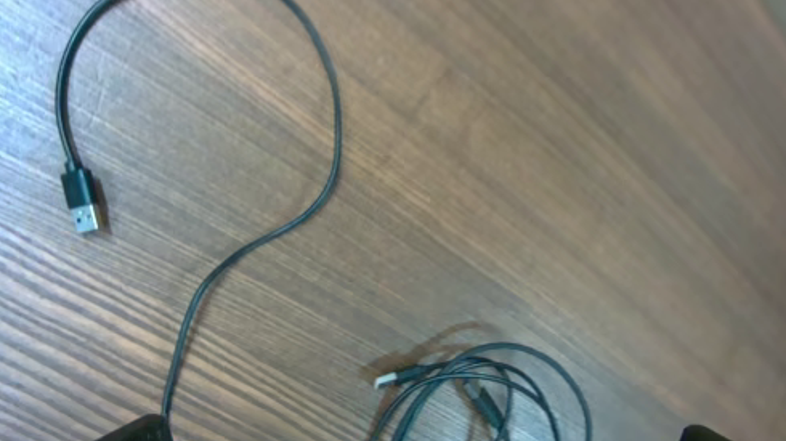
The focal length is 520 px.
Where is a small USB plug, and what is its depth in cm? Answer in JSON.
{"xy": [79, 182], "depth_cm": 24.6}
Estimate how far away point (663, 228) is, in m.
0.438
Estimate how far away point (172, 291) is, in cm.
27.2
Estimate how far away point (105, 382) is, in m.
0.259
